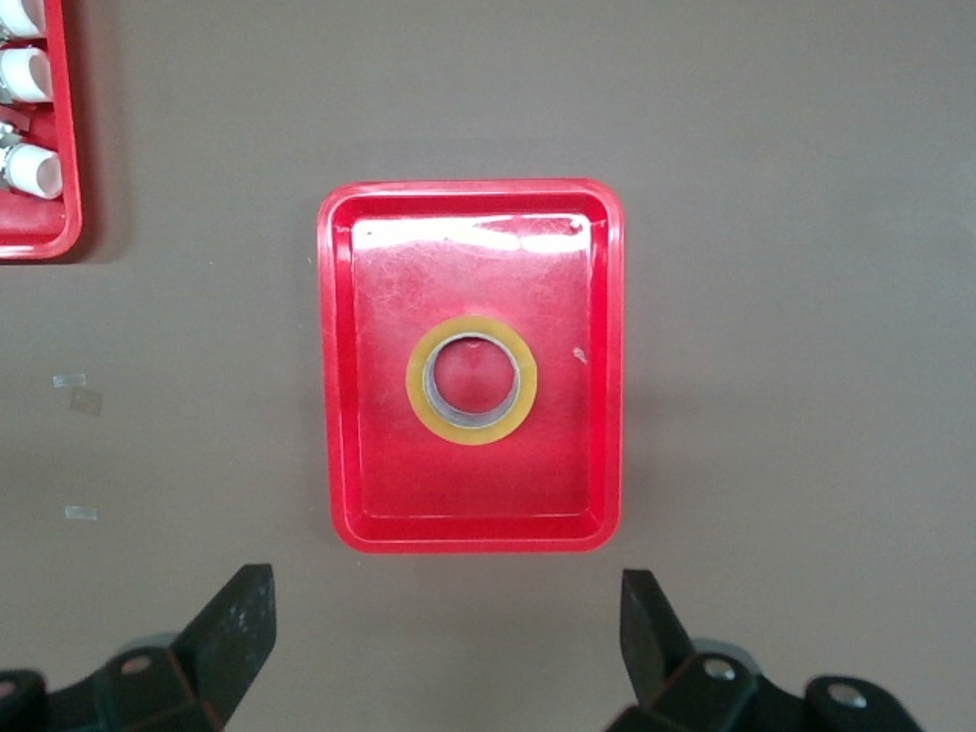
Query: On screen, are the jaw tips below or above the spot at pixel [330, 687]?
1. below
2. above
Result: 2
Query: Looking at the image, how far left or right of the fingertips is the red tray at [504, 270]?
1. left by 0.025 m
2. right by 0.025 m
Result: 2
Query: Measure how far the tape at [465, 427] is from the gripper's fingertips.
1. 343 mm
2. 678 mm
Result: 1
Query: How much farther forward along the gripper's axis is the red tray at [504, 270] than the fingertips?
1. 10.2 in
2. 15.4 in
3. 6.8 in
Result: 2
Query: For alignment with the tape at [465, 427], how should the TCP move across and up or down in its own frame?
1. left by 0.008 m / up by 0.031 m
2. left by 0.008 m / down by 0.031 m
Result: 2
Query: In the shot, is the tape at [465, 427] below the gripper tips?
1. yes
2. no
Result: 2
